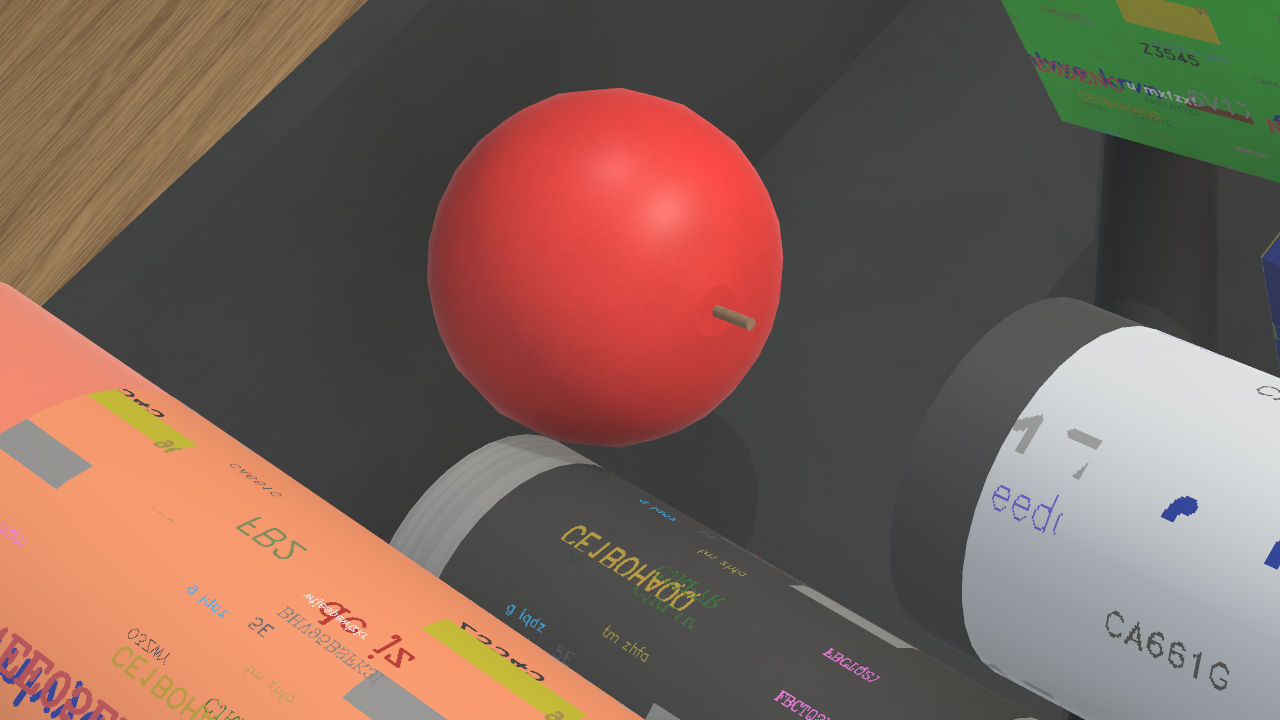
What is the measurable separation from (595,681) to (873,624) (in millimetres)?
55

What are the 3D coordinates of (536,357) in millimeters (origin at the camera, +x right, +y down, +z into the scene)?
(-21, -1, 495)

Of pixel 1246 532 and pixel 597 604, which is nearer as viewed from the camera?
pixel 1246 532

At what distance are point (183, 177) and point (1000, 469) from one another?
198 mm

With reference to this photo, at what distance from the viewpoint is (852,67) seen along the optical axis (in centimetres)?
63.6

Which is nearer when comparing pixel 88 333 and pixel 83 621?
pixel 83 621

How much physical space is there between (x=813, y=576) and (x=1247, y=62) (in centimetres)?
15.2

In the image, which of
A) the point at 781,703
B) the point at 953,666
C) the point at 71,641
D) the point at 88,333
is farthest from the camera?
the point at 953,666

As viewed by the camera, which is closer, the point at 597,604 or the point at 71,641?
the point at 71,641

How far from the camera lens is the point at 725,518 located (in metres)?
0.556

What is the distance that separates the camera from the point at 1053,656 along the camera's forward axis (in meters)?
0.376

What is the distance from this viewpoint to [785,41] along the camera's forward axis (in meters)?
0.611

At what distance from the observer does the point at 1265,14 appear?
44.1 centimetres

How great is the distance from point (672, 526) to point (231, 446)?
0.414 feet

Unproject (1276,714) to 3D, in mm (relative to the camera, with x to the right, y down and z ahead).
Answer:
(90, 50, 347)

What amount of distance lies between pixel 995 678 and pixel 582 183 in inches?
5.30

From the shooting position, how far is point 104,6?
1822 mm

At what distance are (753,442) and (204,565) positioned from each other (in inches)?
9.25

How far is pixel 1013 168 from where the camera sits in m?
0.599

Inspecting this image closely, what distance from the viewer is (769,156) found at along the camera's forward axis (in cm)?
62.4

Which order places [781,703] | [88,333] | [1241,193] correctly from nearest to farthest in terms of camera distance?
[781,703]
[88,333]
[1241,193]

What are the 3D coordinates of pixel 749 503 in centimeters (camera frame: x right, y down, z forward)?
(2.5, 3.3, 55.7)

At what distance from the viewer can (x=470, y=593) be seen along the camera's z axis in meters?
0.481
